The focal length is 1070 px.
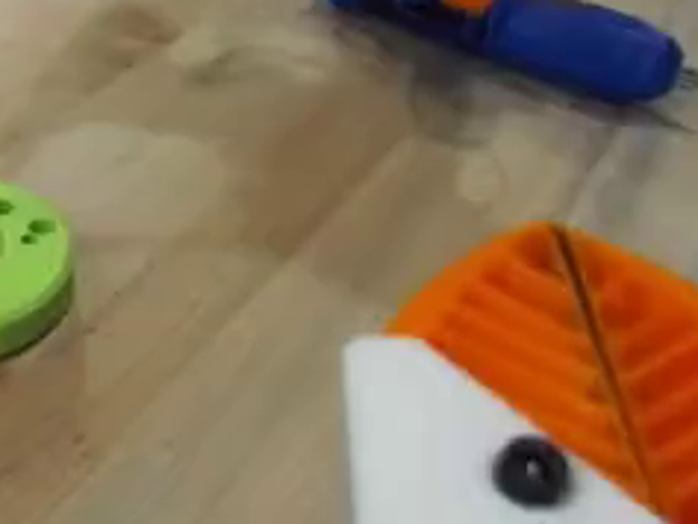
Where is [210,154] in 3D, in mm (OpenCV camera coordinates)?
(-64, -49, 488)

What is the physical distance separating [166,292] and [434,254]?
0.386 feet

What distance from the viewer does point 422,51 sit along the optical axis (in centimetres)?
59.6

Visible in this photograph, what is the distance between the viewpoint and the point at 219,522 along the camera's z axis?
33.6 centimetres

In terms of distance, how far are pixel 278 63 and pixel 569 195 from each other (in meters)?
0.167

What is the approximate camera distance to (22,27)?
0.544m

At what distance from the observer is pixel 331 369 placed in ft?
1.297

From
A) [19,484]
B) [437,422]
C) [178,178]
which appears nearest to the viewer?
[437,422]

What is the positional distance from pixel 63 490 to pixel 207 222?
148mm

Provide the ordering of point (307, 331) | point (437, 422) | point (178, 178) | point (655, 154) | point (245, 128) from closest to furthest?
point (437, 422) < point (307, 331) < point (178, 178) < point (245, 128) < point (655, 154)

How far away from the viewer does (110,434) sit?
35.4 cm

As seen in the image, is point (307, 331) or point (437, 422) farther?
point (307, 331)

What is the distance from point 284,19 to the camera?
0.600 metres

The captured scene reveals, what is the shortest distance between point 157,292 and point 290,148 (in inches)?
4.73

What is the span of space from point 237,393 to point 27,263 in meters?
0.089

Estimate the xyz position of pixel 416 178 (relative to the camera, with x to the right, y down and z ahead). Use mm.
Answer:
(31, -39, 501)

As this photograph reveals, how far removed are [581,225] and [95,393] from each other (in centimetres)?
23.9

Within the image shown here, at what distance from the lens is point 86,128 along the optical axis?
1.598ft

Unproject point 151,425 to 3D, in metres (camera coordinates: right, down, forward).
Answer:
(-0.067, 0.055, 0.361)

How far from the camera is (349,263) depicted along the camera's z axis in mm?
445

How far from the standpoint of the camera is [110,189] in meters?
0.454

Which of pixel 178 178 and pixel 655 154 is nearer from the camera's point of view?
pixel 178 178
